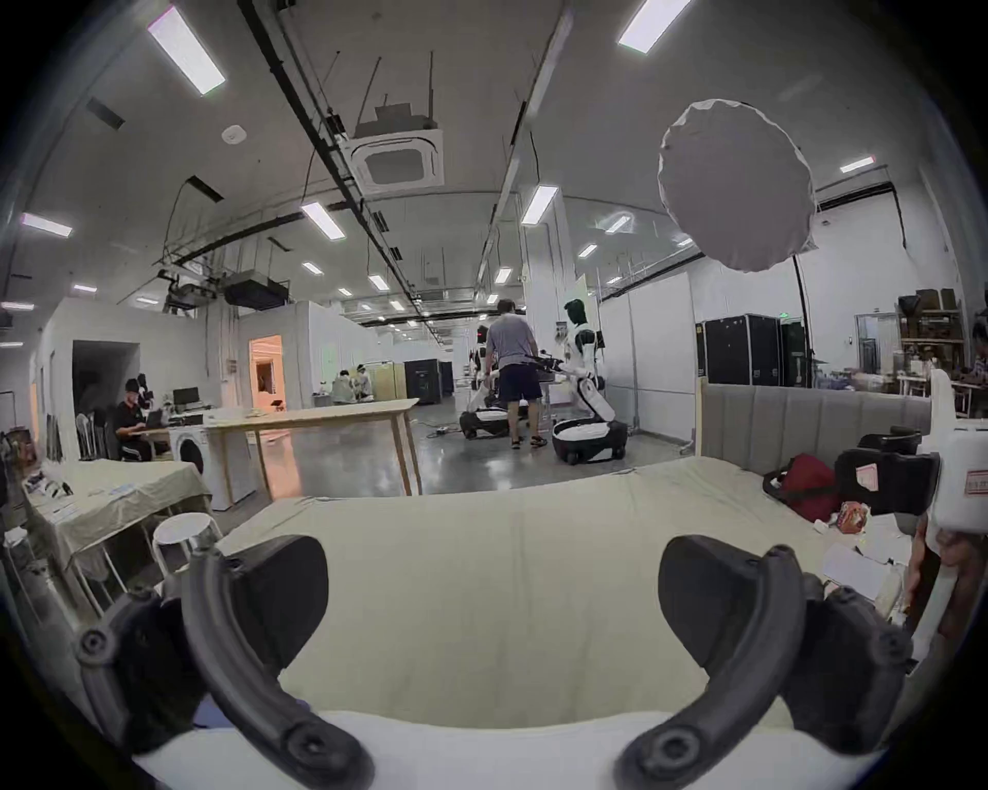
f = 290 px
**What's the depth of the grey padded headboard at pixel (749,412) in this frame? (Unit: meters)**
Around 0.869 meters.

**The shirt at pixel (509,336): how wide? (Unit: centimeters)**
Something like 53.6 centimeters.

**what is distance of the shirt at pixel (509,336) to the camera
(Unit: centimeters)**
Its depth is about 313.9 centimeters.

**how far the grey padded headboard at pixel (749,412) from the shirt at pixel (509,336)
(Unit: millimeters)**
Around 2526 millimeters.

